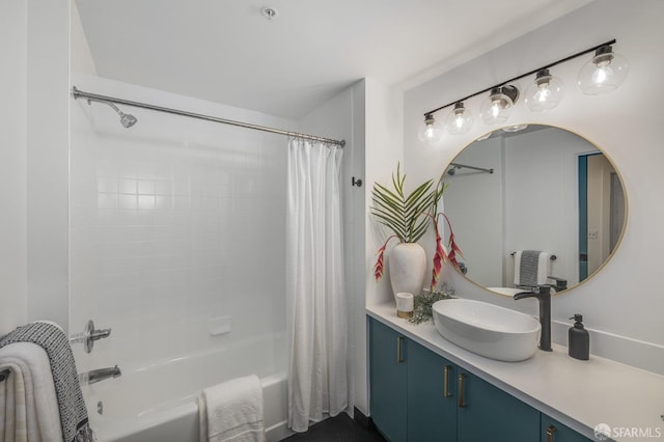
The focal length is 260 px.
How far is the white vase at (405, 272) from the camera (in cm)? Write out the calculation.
Edges: (413, 243), (413, 295)
Physical size: about 33.6 cm
Size in pixels = 295 - 243 = 52 px
Distance from the camera = focal length * physical size / size in pixels = 260 * 33.6 / 52 = 168.0 cm
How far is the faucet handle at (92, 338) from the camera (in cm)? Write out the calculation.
Edges: (69, 341), (111, 330)
Physical size: about 22.8 cm
Size in pixels = sqrt((111 - 69)^2 + (341 - 330)^2) = 43 px
Distance from the camera = focal length * physical size / size in pixels = 260 * 22.8 / 43 = 137.9 cm
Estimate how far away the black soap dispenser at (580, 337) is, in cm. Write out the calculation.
Edges: (579, 313), (579, 360)
Physical size: about 19.5 cm
Size in pixels = 360 - 313 = 47 px
Distance from the camera = focal length * physical size / size in pixels = 260 * 19.5 / 47 = 107.9 cm
